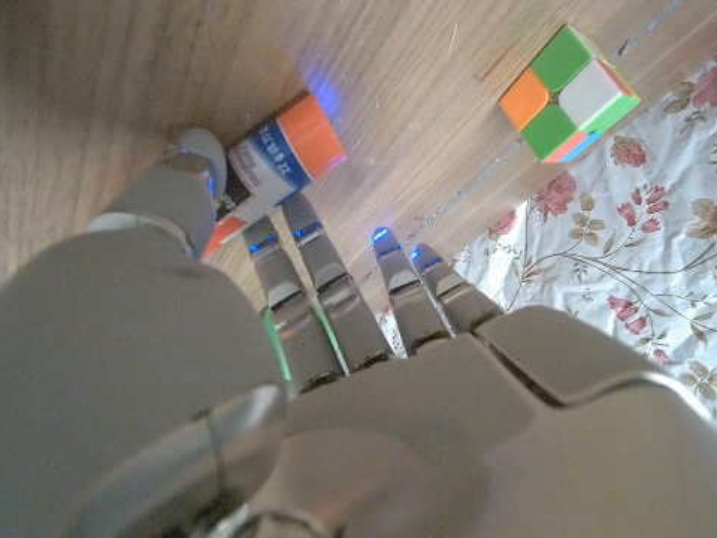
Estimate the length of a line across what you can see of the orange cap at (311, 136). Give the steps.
Actual size ~ 1.6 cm
Endpoints: (294, 146), (330, 126)
Size in the image = sqrt((330 - 294)**2 + (146 - 126)**2) = 41 px
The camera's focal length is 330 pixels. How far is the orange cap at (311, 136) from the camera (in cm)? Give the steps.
Depth = focal length * actual size / size in the image = 330 * 1.6 / 41 = 12.9 cm
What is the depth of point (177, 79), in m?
0.105
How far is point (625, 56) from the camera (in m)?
0.263
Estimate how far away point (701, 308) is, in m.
0.419
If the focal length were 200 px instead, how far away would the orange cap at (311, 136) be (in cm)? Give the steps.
Depth = focal length * actual size / size in the image = 200 * 1.6 / 41 = 7.8 cm
